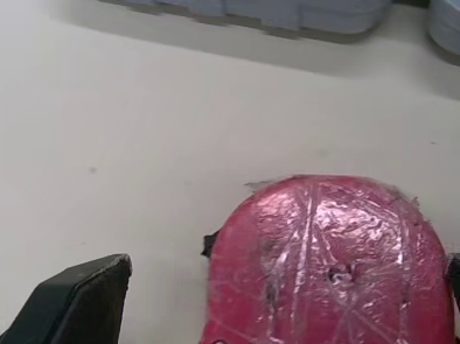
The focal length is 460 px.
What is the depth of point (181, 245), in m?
0.125
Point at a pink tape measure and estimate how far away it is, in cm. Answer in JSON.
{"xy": [323, 292], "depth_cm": 9.9}
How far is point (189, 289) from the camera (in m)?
0.121
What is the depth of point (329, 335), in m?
0.096
